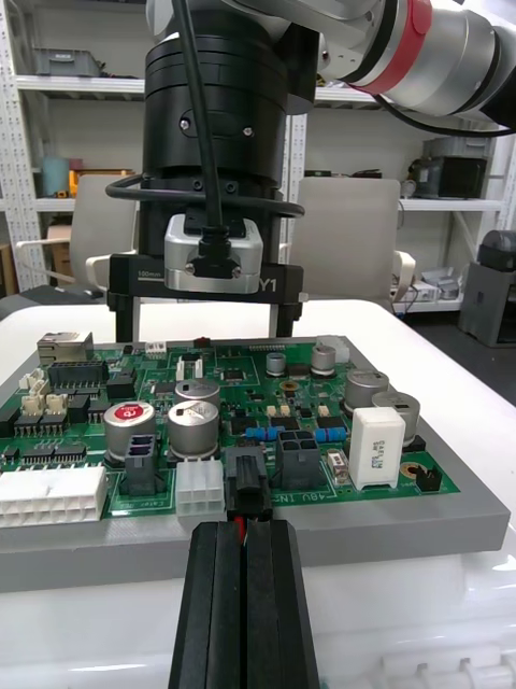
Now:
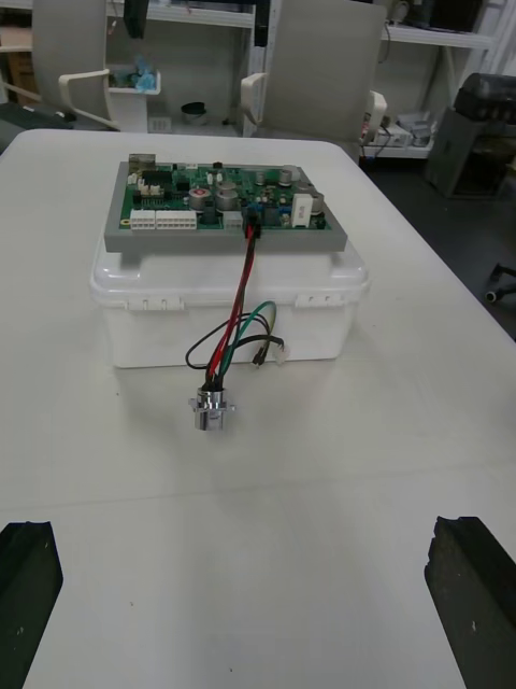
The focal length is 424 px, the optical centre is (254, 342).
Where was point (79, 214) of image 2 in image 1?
hidden
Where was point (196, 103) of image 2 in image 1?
hidden
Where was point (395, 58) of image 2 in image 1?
[410, 225]
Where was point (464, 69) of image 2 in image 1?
[480, 228]
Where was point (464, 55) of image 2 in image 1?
[477, 217]
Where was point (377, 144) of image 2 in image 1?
[406, 300]
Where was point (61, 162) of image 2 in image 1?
hidden
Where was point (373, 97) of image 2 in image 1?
[400, 257]
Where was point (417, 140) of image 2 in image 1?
[446, 293]
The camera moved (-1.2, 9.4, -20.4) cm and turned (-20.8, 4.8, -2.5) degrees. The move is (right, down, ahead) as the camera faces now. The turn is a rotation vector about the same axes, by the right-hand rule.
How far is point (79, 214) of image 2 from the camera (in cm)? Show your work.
In image 1: hidden, so can't triangulate
Depth by eye: about 65.8 cm
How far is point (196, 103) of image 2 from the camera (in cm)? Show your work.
In image 1: hidden, so can't triangulate
Depth by eye: about 257.9 cm
